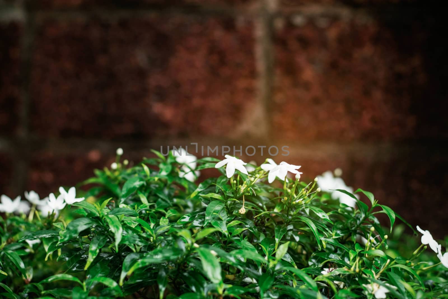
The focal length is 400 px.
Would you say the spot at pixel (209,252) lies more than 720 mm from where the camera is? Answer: No.
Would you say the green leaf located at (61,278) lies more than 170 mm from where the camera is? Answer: Yes.
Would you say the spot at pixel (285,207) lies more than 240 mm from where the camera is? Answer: Yes.
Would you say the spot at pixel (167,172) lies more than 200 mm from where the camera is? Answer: Yes.
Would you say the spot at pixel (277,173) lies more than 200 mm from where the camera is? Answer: Yes.
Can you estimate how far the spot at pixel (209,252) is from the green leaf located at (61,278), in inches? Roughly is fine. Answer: Roughly 6 in.
